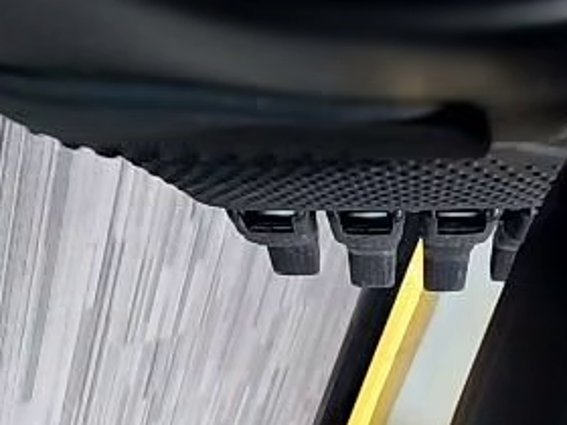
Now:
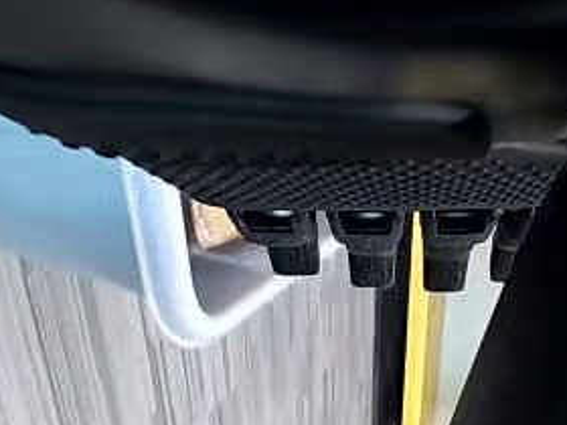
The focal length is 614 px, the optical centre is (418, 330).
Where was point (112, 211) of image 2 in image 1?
out of view
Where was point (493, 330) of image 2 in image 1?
on the gripper
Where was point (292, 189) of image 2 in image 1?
on the gripper
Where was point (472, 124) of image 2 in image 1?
on the gripper
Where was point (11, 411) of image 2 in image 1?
out of view
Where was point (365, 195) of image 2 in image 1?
on the gripper
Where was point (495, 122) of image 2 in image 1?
on the gripper
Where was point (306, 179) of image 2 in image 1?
on the gripper
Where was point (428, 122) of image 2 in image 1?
on the gripper
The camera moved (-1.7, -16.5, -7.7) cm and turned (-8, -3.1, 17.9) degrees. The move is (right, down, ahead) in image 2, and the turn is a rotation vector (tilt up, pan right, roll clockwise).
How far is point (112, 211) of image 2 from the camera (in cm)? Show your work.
In image 1: out of view, so can't triangulate
Depth: about 40.2 cm
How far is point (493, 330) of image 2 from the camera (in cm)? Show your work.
In image 1: it moves with the camera, so can't triangulate
Depth: about 7.5 cm
